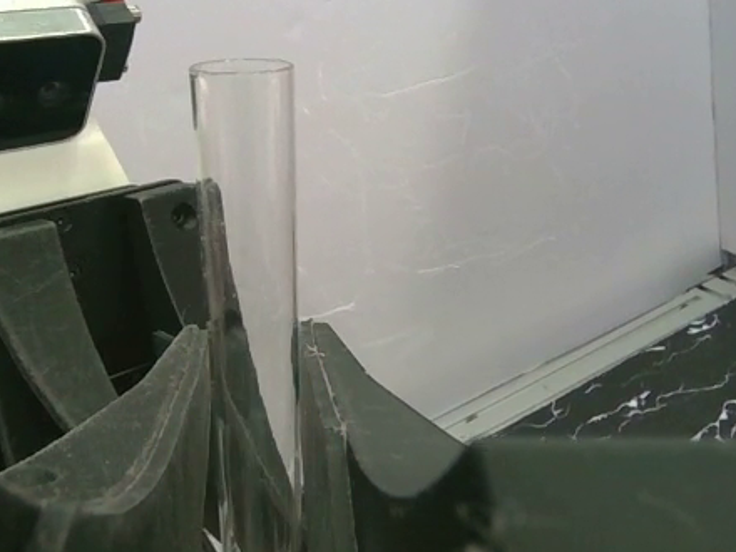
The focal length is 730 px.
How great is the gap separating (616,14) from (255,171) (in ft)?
2.266

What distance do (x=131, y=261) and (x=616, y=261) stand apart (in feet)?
2.464

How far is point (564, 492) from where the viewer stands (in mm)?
35

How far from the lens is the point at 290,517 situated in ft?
0.489

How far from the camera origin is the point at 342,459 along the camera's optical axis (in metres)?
0.085

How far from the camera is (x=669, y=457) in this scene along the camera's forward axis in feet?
0.121

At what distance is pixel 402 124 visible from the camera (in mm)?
673

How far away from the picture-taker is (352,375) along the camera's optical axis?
11.2cm

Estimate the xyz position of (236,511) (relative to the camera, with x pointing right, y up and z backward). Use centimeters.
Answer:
(-2.7, -4.8, -14.8)

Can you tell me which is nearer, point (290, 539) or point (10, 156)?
point (290, 539)

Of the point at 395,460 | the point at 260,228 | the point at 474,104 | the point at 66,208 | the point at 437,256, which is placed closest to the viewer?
the point at 395,460

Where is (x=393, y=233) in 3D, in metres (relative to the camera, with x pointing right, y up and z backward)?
(0.023, 0.042, -0.715)

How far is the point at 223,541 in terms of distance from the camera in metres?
0.153

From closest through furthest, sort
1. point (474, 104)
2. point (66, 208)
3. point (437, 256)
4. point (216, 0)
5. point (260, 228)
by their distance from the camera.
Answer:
1. point (260, 228)
2. point (66, 208)
3. point (216, 0)
4. point (474, 104)
5. point (437, 256)

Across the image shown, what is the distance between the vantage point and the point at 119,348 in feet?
0.610

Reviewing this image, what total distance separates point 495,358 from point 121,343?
0.689 m

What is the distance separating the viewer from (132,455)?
0.079m

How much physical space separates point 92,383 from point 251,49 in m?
0.471

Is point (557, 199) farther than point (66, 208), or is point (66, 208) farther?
point (557, 199)

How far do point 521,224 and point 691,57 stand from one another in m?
0.247

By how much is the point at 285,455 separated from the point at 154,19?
48.2 cm

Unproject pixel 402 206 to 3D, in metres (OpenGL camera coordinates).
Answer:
(0.030, 0.067, -0.708)

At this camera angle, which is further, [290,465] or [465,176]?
[465,176]
